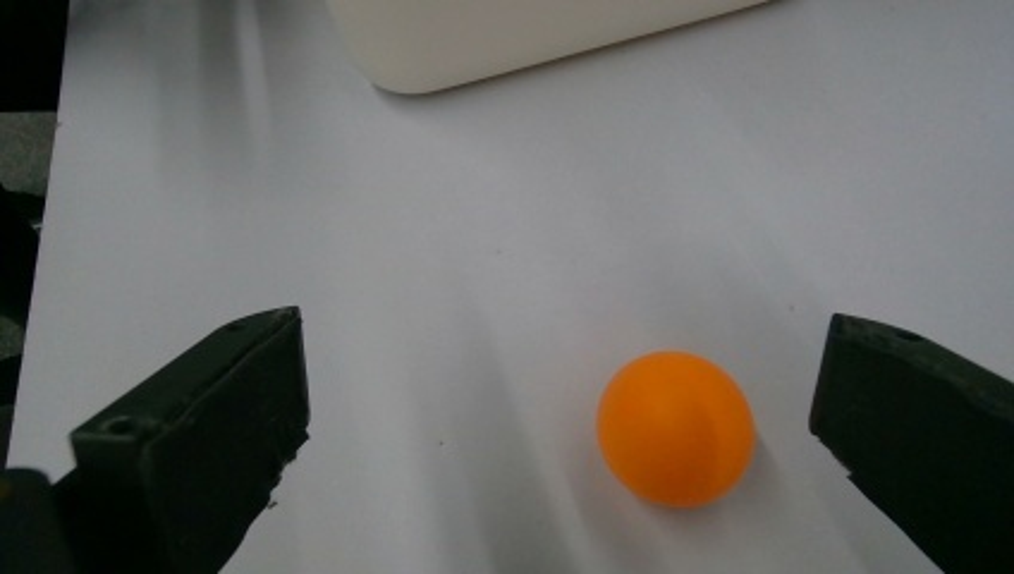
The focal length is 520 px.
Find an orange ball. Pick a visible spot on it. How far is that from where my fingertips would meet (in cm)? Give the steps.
Where the fingertips would meet: at (547, 317), depth ~ 11.2 cm
Orange ball: at (677, 436), depth ~ 12.4 cm
Forward = object depth - fingertip depth = 12.4 - 11.2 = 1.2 cm
Right of the fingertips ~ 3.2 cm
Down from the fingertips ~ 2.9 cm
Straight-line distance = sqrt(forward**2 + right**2 + down**2) = sqrt(1.2**2 + 3.2**2 + 2.9**2) = 4.5 cm
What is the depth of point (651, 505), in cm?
14.9
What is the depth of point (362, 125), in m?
0.24
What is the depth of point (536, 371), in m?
0.17
